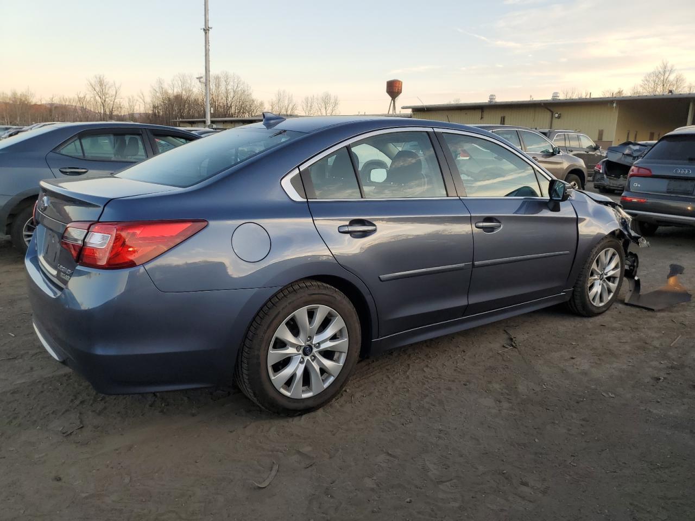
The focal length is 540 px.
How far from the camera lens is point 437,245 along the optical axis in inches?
132

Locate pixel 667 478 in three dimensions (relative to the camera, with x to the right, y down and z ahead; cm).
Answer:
(148, 101, 249)

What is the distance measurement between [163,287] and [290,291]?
633 millimetres

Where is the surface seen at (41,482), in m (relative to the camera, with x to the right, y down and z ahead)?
(-1.35, 0.98, 2.39)

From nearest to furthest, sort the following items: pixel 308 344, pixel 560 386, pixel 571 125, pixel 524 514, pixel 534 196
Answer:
pixel 524 514
pixel 308 344
pixel 560 386
pixel 534 196
pixel 571 125

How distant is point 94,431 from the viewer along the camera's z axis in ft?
9.22

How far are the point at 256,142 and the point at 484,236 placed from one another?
160 centimetres

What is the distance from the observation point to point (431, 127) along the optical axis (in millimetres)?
3627

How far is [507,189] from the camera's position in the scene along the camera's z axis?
395 cm

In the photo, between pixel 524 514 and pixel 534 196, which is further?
pixel 534 196

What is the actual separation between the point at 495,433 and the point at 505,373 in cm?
80

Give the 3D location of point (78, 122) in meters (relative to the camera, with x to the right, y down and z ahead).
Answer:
(-3.36, -1.72, 6.74)

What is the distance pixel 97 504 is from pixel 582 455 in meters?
2.25

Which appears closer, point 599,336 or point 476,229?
point 476,229

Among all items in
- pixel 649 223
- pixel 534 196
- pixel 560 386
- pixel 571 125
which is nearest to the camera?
pixel 560 386

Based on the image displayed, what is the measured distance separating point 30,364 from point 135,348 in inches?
62.1

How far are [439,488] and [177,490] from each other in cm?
116

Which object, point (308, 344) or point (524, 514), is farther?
point (308, 344)

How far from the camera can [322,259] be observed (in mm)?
2838

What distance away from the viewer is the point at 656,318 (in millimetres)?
4695

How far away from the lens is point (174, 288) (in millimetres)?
2461

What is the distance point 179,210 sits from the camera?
2527mm

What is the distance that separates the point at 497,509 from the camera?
2283mm
